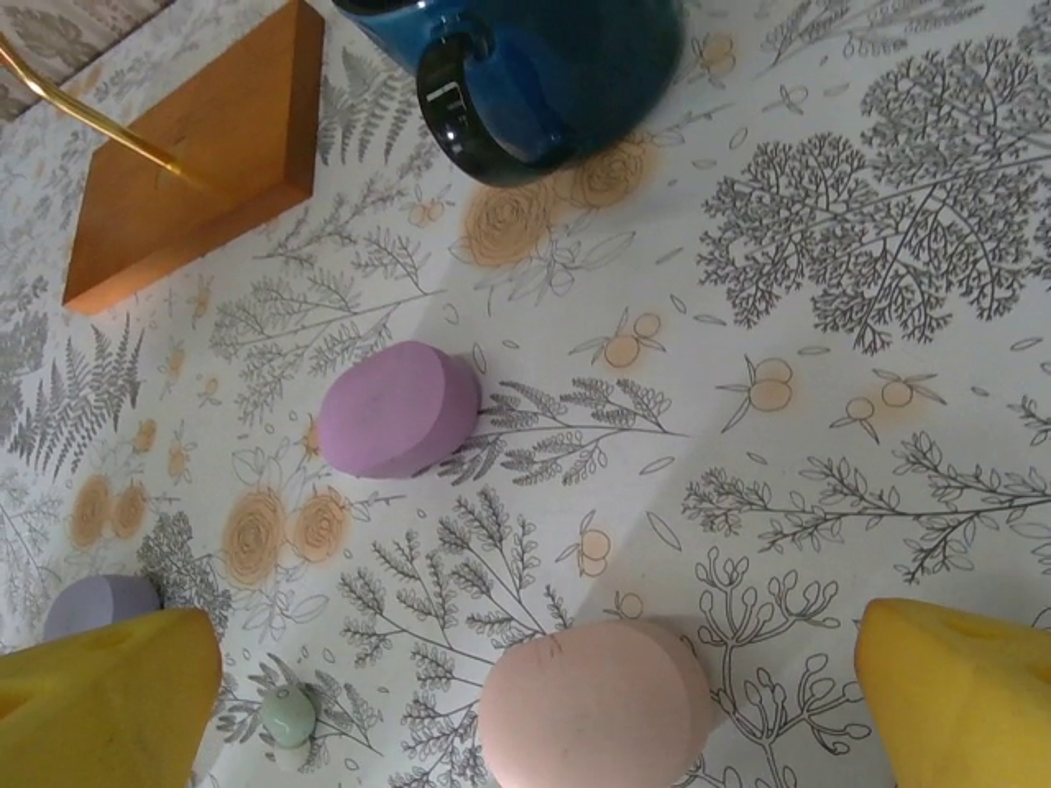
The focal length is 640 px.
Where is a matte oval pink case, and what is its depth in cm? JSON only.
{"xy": [399, 411], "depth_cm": 21.0}
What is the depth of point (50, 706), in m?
0.065
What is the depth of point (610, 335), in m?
0.206
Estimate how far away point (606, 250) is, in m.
0.216
